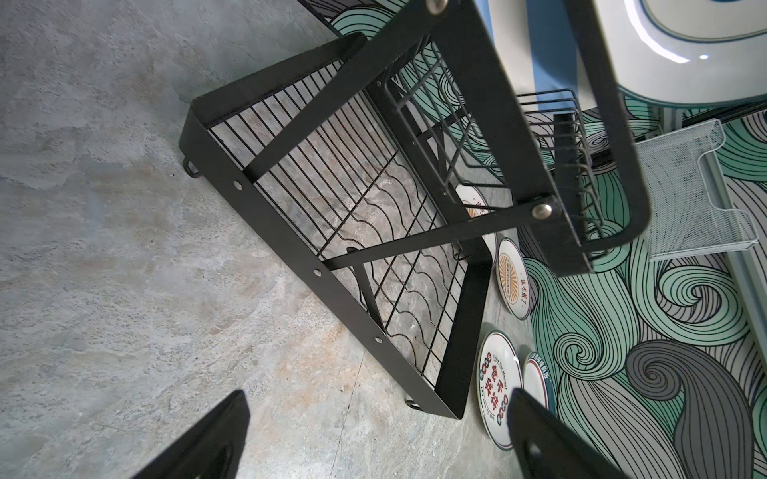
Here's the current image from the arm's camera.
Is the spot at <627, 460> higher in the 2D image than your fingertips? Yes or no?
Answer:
No.
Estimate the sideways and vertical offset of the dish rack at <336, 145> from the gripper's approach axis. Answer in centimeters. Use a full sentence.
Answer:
In gripper coordinates, pointing the fingers straight at the dish rack at <336, 145> calls for a shift of 5.2 cm left and 3.7 cm up.
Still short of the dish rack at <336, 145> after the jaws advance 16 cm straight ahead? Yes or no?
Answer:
Yes.
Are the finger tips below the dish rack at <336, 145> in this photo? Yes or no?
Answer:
Yes.
